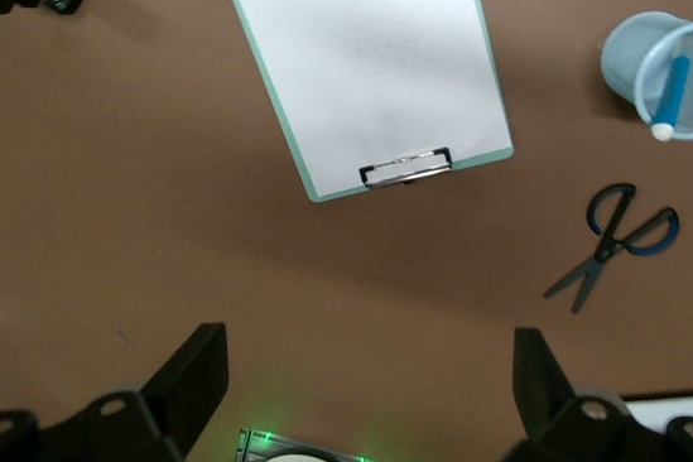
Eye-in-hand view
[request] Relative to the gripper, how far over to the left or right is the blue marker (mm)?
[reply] Right 202 millimetres
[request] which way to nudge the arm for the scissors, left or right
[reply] Right
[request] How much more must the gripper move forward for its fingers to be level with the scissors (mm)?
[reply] About 344 millimetres
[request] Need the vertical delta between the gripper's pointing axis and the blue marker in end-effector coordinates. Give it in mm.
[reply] Up 64 millimetres
